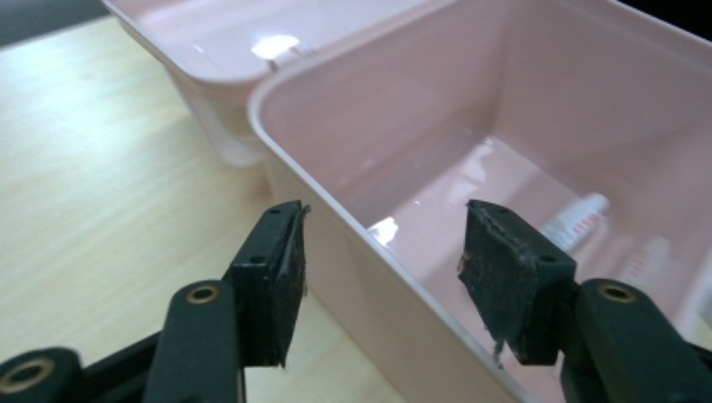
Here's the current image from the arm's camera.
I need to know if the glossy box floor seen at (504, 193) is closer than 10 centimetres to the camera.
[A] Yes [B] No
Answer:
B
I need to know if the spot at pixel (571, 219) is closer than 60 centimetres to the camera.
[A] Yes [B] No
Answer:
A
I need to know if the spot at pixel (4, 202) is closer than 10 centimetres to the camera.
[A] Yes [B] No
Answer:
B
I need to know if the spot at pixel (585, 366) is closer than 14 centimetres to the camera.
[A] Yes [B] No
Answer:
A
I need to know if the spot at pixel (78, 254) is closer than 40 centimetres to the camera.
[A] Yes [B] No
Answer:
A
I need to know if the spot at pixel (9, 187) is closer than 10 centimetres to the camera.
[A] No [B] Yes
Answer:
A
